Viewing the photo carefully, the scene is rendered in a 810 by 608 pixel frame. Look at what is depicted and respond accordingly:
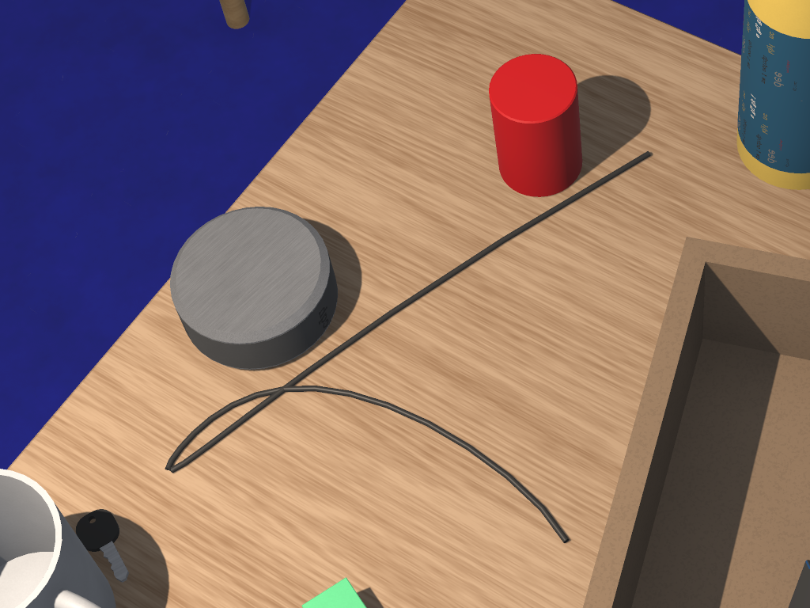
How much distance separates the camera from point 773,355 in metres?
0.881

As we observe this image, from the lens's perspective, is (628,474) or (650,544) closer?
(628,474)

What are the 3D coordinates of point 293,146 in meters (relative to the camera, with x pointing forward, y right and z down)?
(0.994, -0.064, -0.089)

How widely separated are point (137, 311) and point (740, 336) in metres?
1.103

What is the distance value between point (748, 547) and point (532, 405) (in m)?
0.131

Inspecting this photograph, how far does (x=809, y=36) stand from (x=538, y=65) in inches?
5.90

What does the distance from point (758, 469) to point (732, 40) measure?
1203 mm

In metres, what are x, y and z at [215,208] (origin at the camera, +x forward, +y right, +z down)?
(1.941, -0.211, -0.106)

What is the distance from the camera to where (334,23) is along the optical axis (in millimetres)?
2063

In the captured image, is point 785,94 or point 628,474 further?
point 785,94

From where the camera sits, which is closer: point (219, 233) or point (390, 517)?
point (390, 517)

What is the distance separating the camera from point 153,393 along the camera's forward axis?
0.919 m

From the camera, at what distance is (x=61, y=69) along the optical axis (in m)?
2.079

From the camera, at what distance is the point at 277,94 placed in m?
2.016

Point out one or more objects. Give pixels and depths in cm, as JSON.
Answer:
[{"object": "key", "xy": [102, 539], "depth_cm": 87.4}]

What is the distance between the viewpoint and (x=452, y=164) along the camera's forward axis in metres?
0.973

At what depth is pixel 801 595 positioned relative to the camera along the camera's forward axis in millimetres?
731

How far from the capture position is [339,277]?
942mm
